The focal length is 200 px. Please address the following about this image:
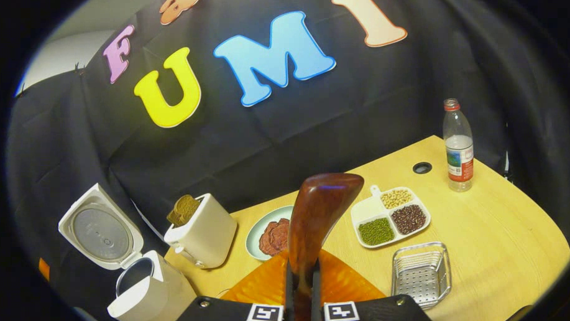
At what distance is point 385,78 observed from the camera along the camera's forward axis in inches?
21.85

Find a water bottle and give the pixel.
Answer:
(459, 147)

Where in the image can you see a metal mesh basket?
[422, 274]

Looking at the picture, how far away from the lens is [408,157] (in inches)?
21.09

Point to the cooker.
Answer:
(149, 299)

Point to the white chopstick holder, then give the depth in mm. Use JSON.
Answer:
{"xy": [202, 237], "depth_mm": 473}

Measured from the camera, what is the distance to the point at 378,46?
508mm

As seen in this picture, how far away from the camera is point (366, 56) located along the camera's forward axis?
0.534 m

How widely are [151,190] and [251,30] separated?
892 mm

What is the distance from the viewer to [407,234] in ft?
0.989

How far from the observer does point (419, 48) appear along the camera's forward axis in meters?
0.474

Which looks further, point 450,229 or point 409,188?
point 409,188

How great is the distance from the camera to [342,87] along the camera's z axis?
59.2 centimetres

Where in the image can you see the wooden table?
(498, 249)

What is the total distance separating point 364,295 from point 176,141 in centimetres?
83.0

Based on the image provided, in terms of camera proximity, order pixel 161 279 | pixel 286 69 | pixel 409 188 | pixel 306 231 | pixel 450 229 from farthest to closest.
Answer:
1. pixel 286 69
2. pixel 409 188
3. pixel 161 279
4. pixel 450 229
5. pixel 306 231

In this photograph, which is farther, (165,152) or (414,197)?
(165,152)

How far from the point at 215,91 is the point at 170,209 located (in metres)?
0.661

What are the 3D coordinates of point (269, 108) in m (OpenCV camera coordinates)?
(-0.054, -0.198, 0.652)

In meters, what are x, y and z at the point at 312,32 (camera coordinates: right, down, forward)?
(0.080, -0.482, 0.527)

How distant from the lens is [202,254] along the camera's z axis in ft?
1.506

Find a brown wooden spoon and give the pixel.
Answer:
(319, 212)

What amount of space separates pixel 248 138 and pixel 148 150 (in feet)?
1.601
